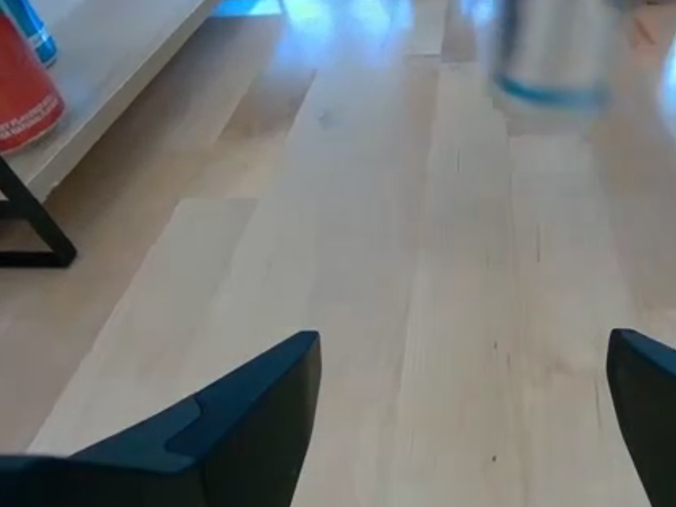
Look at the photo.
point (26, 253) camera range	29.3 cm
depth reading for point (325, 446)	19.1 cm
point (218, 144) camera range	35.0 cm
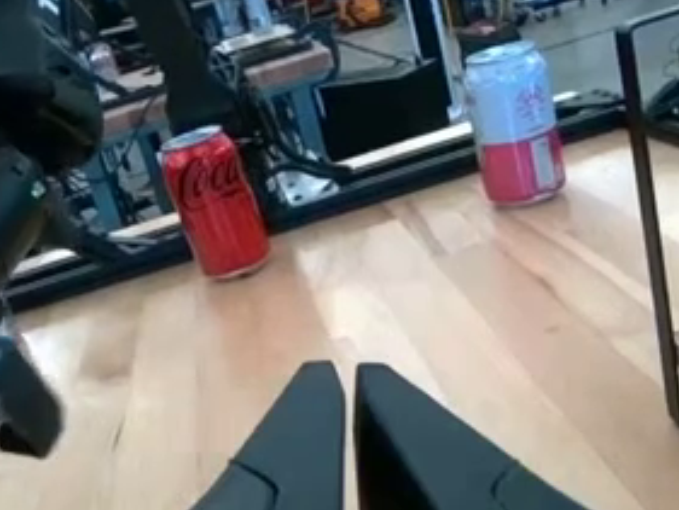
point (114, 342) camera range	59.9 cm
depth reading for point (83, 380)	54.8 cm
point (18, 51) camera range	36.0 cm
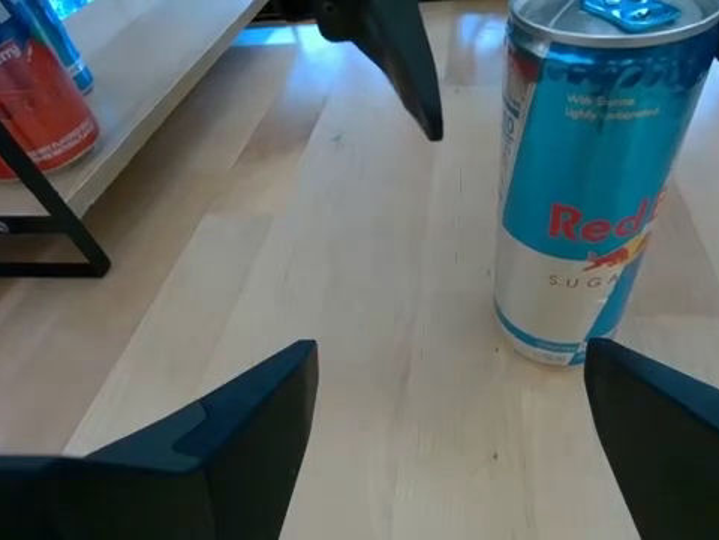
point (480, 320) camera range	22.1 cm
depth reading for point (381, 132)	34.8 cm
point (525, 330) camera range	19.1 cm
